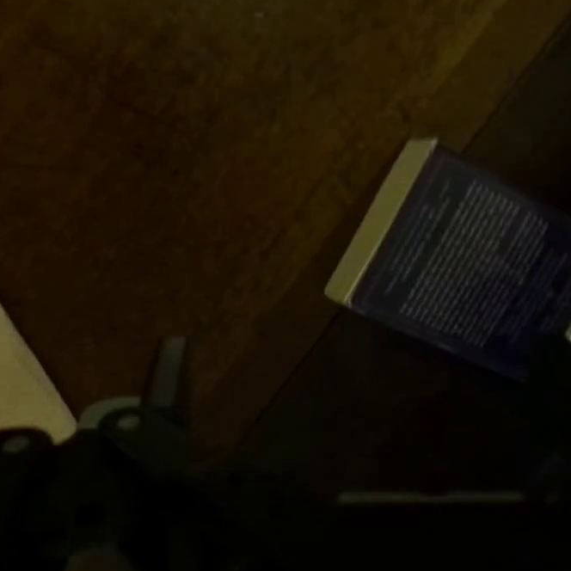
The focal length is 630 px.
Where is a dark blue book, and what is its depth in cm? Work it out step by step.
Location: (473, 256)
Opposite edges: (446, 351), (531, 198)
Span in pixels = √((531 - 446)² + (351 - 198)²) = 175 px
Actual span ≈ 10.0 cm
Depth = focal length × actual span / span in pixels = 630 × 10.0 / 175 = 36.0 cm
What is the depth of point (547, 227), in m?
0.36
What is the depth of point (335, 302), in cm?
39.1
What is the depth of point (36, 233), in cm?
33.9
